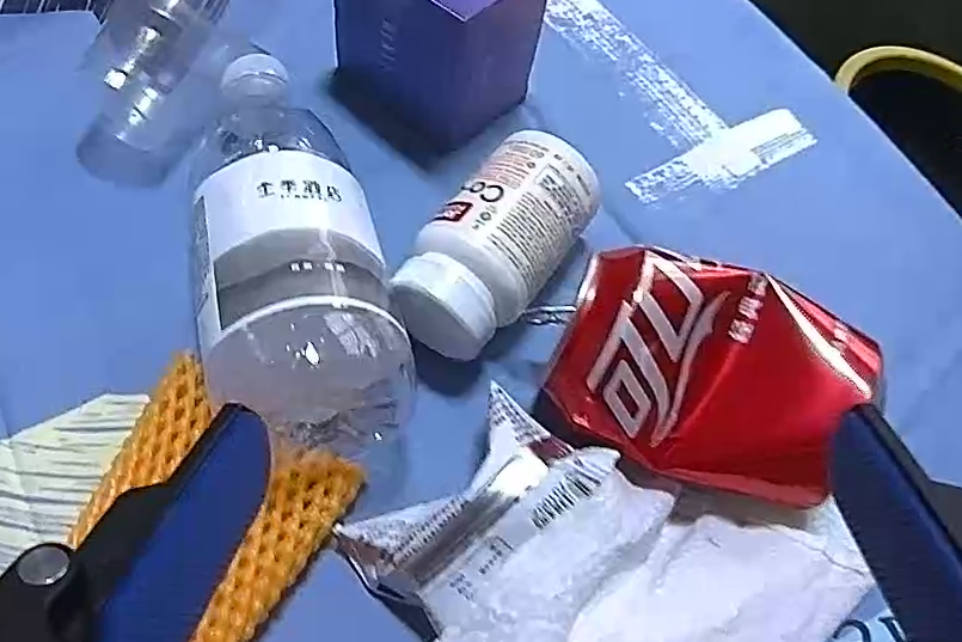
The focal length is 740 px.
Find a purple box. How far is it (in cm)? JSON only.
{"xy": [446, 20], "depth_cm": 27.4}
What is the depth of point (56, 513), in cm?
19.8
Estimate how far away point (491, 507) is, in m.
0.203
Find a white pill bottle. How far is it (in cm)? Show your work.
Position in the image: (501, 227)
Edges: (447, 201), (542, 288)
Apparent span = √((542 − 447)² + (288 − 201)²) = 129 px
Real span ≈ 4.6 cm
Depth = focal length × real span ÷ apparent span = 740 × 4.6 ÷ 129 = 26.4 cm
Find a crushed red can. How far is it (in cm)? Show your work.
Position in the image: (702, 377)
Edges: (675, 483), (759, 270)
Apparent span = √((759 − 675)² + (483 − 270)²) = 229 px
Real span ≈ 7.7 cm
Depth = focal length × real span ÷ apparent span = 740 × 7.7 ÷ 229 = 24.9 cm
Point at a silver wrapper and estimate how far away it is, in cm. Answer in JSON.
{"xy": [482, 509], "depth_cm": 20.2}
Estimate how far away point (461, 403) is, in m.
0.258
